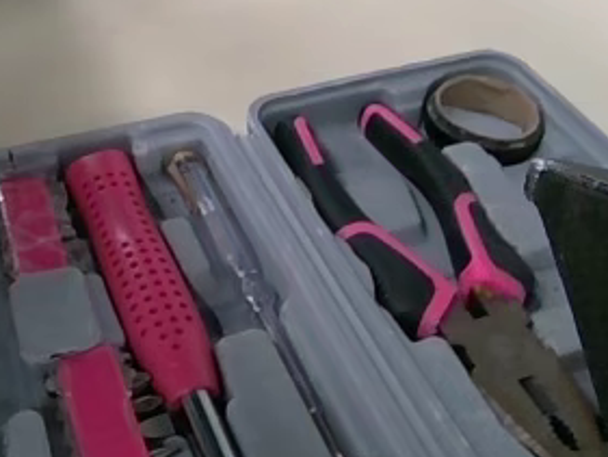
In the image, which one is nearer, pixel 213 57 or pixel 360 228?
pixel 360 228

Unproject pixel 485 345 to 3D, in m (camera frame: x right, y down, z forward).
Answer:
(0.049, 0.032, 0.252)

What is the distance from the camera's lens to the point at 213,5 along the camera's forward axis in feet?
1.28

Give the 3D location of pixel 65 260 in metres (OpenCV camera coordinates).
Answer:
(-0.072, 0.010, 0.254)

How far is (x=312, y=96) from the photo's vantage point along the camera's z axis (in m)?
0.32

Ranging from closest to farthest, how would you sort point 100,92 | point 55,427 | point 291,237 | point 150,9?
point 55,427 → point 291,237 → point 100,92 → point 150,9

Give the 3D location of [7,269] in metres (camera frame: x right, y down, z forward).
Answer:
(-0.090, 0.013, 0.251)

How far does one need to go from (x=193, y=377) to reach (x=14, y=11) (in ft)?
0.73

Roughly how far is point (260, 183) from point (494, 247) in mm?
76

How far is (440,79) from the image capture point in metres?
0.34

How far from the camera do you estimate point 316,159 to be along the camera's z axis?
0.30m

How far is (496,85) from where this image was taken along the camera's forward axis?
34.0 centimetres

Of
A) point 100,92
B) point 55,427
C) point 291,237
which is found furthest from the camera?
point 100,92

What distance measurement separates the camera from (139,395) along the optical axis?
0.23m

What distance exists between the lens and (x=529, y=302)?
0.27 m

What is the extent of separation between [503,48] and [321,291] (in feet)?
0.62

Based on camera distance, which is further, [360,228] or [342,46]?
[342,46]

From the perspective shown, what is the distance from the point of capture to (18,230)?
0.26 meters

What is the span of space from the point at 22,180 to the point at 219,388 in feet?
0.33

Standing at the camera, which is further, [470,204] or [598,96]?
[598,96]

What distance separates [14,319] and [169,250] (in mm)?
56

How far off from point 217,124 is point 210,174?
0.068ft

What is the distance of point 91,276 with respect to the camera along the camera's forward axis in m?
0.26
